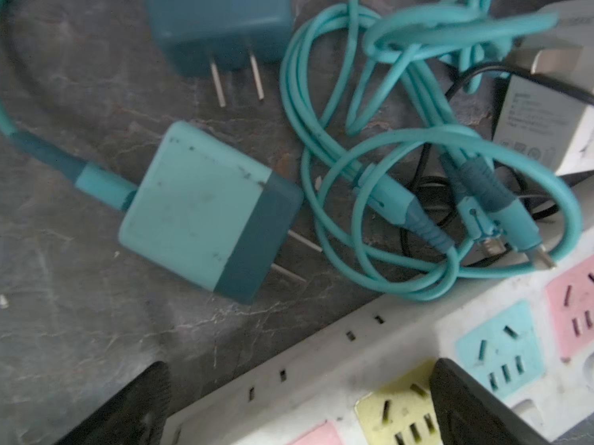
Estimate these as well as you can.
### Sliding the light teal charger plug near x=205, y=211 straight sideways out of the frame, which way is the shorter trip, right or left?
Left.

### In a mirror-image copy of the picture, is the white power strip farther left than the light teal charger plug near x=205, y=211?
Yes.

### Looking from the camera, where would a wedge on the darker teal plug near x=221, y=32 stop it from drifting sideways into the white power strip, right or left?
Right.

